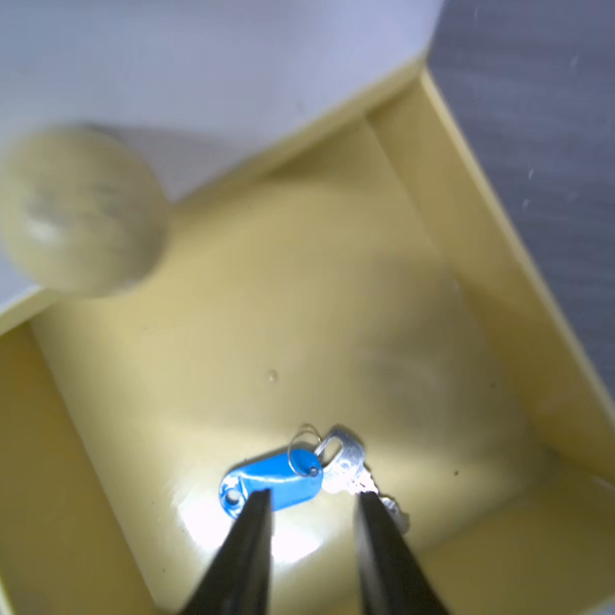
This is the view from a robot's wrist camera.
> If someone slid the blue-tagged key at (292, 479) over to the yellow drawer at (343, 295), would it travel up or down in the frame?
Up
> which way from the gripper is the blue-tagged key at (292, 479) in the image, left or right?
Left
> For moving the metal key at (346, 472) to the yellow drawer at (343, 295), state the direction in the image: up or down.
Up
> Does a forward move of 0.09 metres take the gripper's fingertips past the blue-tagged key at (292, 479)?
Yep
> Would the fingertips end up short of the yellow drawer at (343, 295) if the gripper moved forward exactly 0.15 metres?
Nope
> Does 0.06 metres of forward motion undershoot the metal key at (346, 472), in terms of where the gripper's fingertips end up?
Nope
